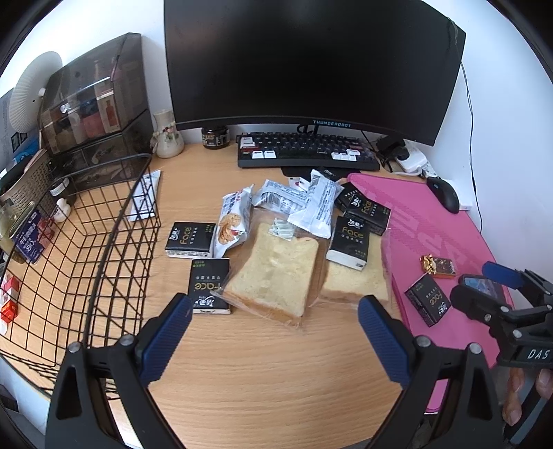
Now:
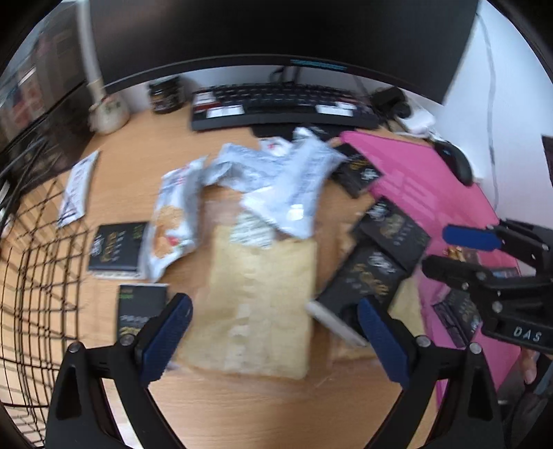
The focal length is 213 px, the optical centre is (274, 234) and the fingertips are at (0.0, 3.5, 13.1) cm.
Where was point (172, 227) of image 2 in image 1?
[234, 225]
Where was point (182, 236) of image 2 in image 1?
[240, 230]
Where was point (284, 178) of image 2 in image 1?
[311, 203]
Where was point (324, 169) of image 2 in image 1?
[333, 197]
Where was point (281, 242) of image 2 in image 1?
[297, 238]
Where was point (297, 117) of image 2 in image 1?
[316, 162]
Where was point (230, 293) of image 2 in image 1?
[264, 260]
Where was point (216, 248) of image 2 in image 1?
[259, 234]
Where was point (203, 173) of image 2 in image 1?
[251, 196]
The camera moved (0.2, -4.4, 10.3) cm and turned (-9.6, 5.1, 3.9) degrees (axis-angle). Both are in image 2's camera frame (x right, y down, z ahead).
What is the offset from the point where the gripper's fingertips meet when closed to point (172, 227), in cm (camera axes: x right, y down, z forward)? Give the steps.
Same point in image 1: (234, 225)
Lens distortion: too large to triangulate
Depth by eye ≈ 14.4 cm
Right of the camera ≈ -7.5 cm
Down from the camera ≈ -0.5 cm
From the fingertips = (right, down, depth) - fingertips = (-7.5, -0.5, 14.4) - (0.0, 3.5, 13.1) = (-7.5, -4.0, 1.3) cm
Between the fingers? no
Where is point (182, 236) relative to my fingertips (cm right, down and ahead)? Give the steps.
Same point in image 1: (240, 230)
Lens distortion: small
With the camera's turn undone = (240, 230) rotated by (9.6, -5.1, -3.9) degrees = (218, 197)
Disparity in y = 197 - 236 = -39 px
Pixels from centre = 197 - 234 = -37 px
Depth = (focal length × move down - pixels from centre × move ahead) / disparity = (213 × (-4.4) - (-37) × 10.3) / (-39) = (-937.2 - (-381.1)) / (-39) = -556.1 / (-39) = 14.3 cm
Right of the camera ≈ -6.6 cm
Down from the camera ≈ 0.1 cm
From the fingertips = (right, down, depth) - fingertips = (-6.6, 0.1, 14.3) - (0.0, 3.5, 13.1) = (-6.6, -3.4, 1.2) cm
Between the fingers? no
